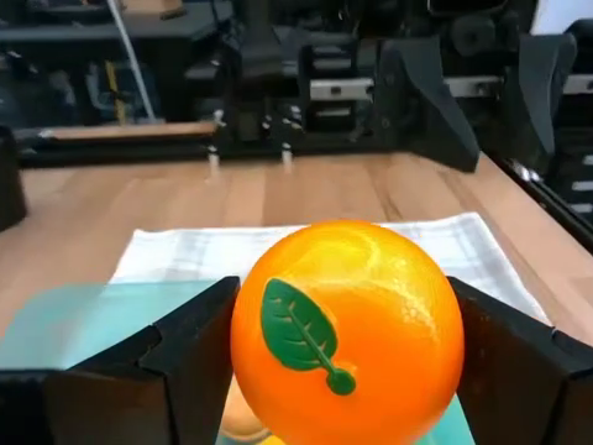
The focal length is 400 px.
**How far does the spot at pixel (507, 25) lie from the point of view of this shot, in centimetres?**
21.9 cm

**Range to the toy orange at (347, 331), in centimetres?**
7.3 cm

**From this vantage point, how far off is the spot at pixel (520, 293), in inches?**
12.7 in

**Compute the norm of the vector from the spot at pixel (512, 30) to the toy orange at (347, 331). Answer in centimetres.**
22.1 cm

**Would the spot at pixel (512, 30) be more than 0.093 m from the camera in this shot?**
yep

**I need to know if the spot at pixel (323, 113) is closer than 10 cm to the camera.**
nope

